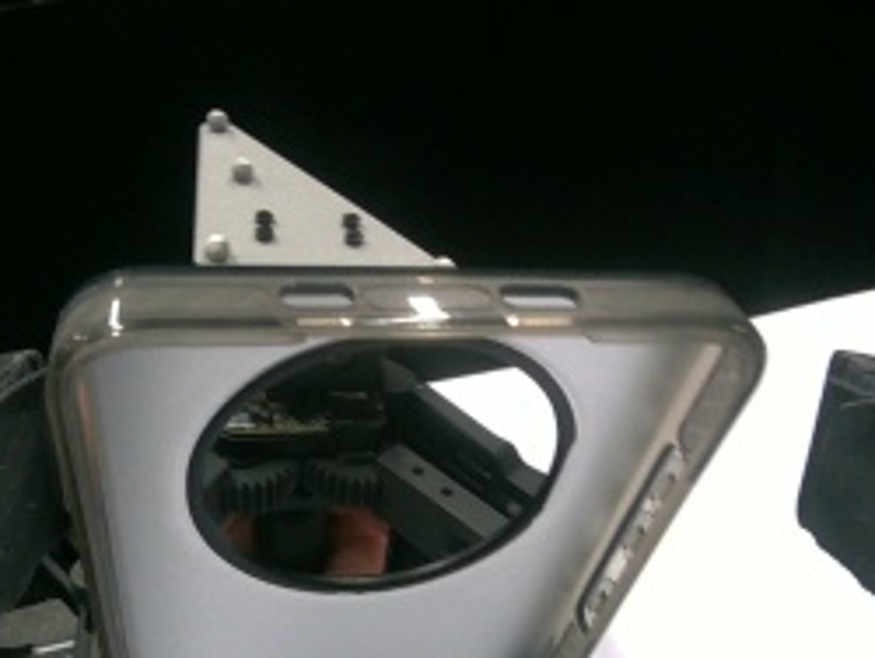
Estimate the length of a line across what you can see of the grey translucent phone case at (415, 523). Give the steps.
Physical size ≈ 8.0 cm
Edges: (78, 523), (666, 523)
Apparent size = 666 − 78 = 588 px
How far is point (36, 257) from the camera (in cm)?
103.4
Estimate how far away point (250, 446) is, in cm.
19.9
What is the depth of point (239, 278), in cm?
7.9
